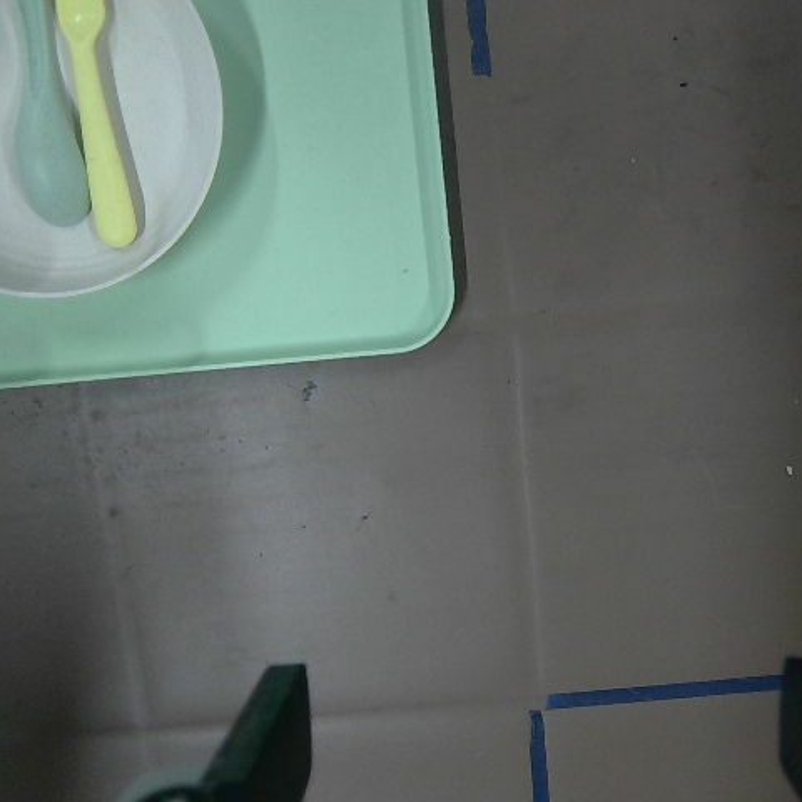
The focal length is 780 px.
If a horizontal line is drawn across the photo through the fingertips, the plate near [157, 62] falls above it.
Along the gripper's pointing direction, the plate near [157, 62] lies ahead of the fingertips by 28.0 centimetres.
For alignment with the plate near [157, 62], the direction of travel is left.
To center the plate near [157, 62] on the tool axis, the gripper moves 18.7 centimetres left and 21.0 centimetres up.
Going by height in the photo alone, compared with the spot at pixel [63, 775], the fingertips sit higher.
